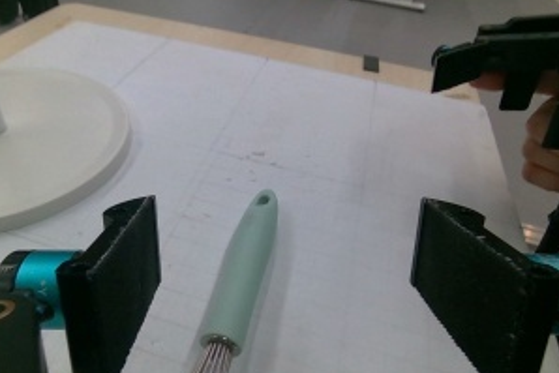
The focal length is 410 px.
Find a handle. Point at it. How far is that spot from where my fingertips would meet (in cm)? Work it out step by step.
Where the fingertips would meet: at (282, 231), depth ≈ 11.4 cm
Handle: at (231, 302), depth ≈ 20.8 cm
Ahead = object depth − fingertip depth = 20.8 − 11.4 = 9.4 cm
Right of the fingertips ≈ -1.8 cm
Down from the fingertips ≈ 4.3 cm
Straight-line distance = √(ahead² + right² + down²) = √(9.4² + (-1.8)² + 4.3²) = 10.5 cm
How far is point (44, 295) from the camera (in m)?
0.076
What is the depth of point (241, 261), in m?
0.231
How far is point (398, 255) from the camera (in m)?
0.278
